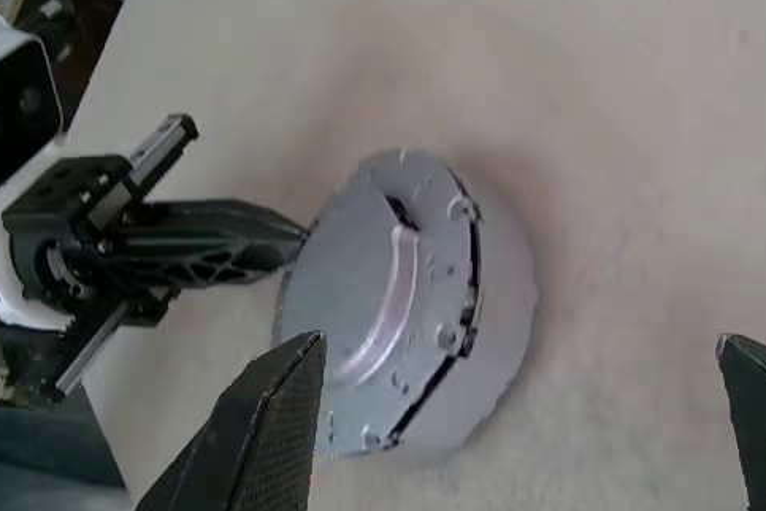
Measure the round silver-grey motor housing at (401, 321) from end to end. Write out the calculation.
Real size ~ 8.7 cm
Edges: (328, 456), (478, 184)
Size in pixels = sqrt((478 - 328)**2 + (456 - 184)**2) = 311 px
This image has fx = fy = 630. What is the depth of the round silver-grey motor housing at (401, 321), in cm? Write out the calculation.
Depth = focal length * real size / size in pixels = 630 * 8.7 / 311 = 17.6 cm
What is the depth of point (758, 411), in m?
0.088
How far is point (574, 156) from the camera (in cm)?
18.5
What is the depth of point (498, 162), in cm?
20.4
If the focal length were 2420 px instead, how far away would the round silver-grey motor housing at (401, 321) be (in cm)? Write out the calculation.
Depth = focal length * real size / size in pixels = 2420 * 8.7 / 311 = 67.7 cm
